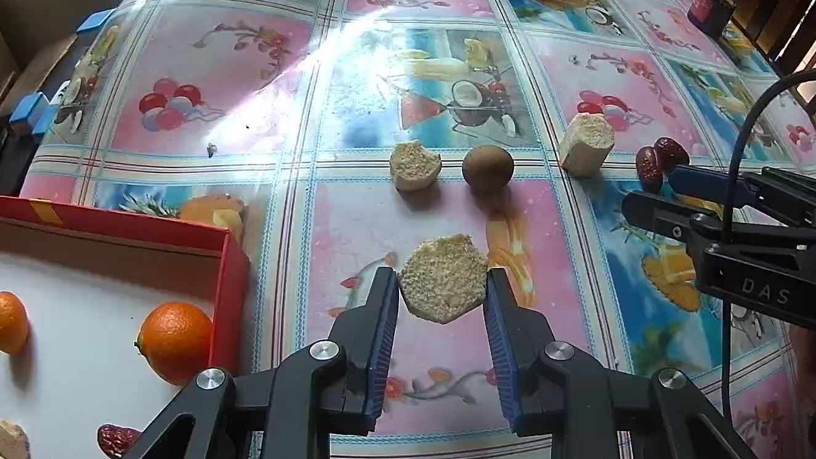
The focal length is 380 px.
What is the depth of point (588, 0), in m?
0.355
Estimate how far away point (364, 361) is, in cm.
7.4
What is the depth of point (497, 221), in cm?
18.9
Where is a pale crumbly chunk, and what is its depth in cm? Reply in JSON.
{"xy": [442, 278], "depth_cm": 11.7}
